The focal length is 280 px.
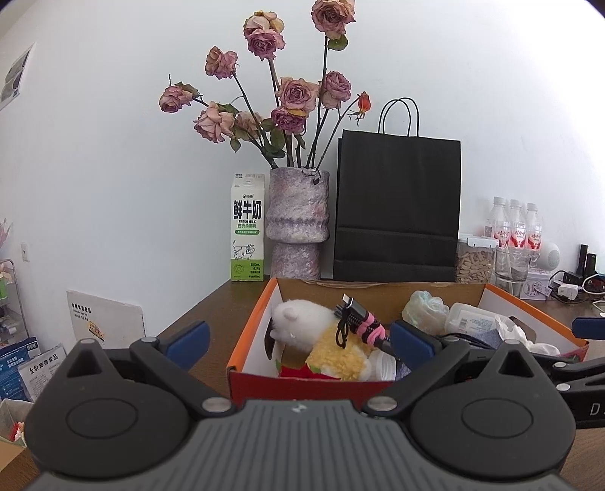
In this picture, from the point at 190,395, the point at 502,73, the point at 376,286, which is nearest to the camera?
the point at 190,395

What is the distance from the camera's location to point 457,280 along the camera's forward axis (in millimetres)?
546

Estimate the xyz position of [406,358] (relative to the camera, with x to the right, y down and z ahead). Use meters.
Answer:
(0.048, 0.047, 0.114)

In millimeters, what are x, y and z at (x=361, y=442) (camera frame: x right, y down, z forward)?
(12, 38, 46)

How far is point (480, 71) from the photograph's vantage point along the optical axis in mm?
538

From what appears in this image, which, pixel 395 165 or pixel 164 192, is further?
pixel 164 192

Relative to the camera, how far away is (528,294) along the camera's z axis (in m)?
0.493

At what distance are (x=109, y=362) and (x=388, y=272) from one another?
21.22 inches

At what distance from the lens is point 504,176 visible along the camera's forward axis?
0.582 m

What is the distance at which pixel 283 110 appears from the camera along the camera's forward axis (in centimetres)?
43.5

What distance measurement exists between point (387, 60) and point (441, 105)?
0.585 feet

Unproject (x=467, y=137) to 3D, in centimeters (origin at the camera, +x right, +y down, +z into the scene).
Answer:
(42.3, -29.3, 58.2)

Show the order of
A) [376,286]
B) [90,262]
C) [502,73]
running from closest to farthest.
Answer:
1. [376,286]
2. [502,73]
3. [90,262]

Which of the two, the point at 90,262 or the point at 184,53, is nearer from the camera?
the point at 184,53

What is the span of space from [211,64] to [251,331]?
498 mm

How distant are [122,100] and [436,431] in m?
1.025

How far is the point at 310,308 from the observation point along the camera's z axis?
0.292 metres

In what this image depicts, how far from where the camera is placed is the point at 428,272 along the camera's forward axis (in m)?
0.540

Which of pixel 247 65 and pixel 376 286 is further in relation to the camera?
pixel 247 65

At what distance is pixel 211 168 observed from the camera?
685mm

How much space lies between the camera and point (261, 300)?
29.3 centimetres

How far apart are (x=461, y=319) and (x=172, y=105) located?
61.7 centimetres

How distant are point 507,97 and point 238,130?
72.6cm
